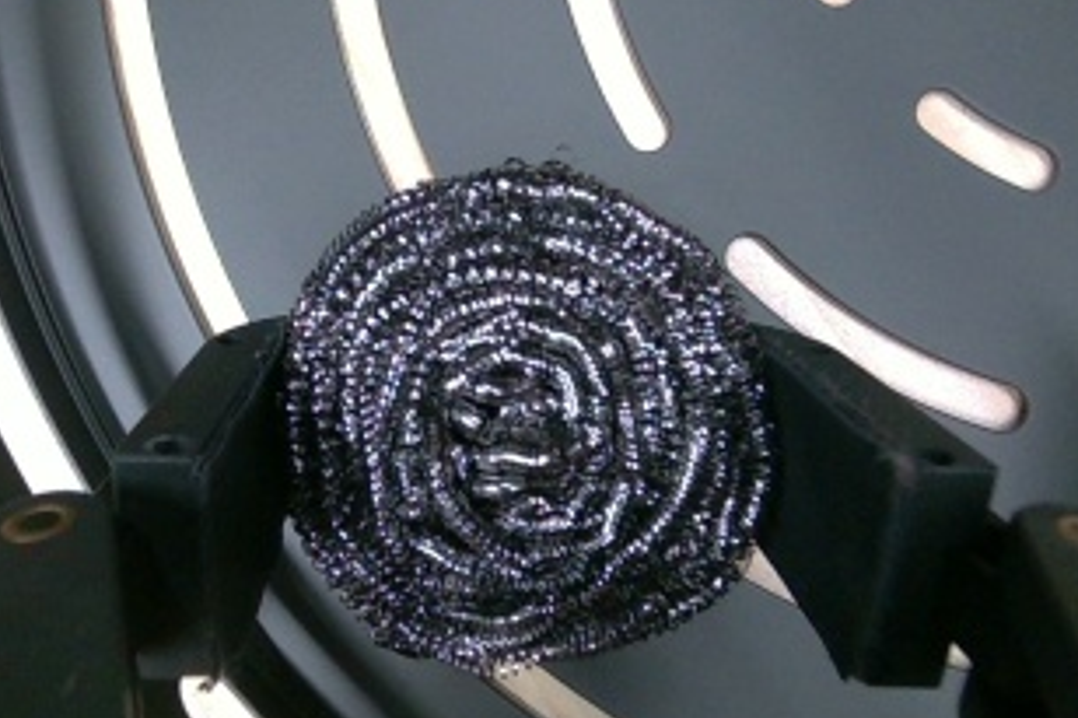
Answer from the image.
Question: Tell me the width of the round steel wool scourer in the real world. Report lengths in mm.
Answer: 51 mm

